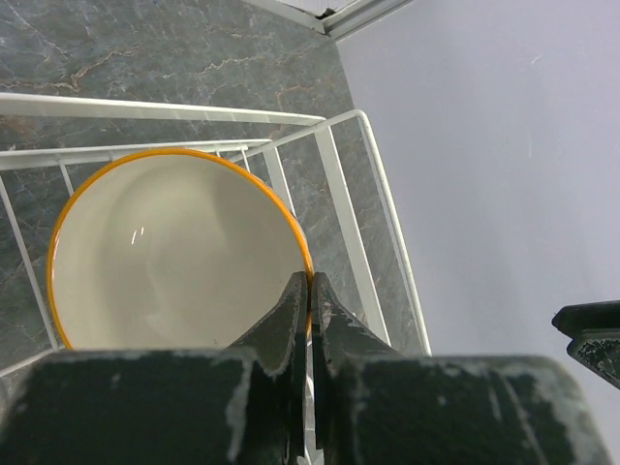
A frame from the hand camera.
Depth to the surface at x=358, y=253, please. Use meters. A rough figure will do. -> 0.29m.
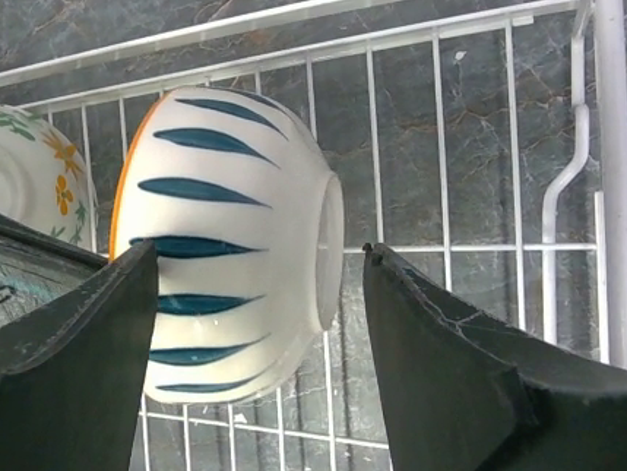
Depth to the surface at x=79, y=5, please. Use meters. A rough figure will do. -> 0.34m.
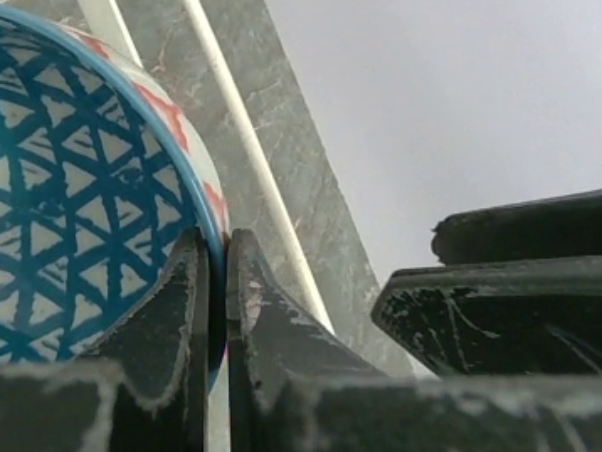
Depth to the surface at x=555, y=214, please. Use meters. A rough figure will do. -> 0.17m.
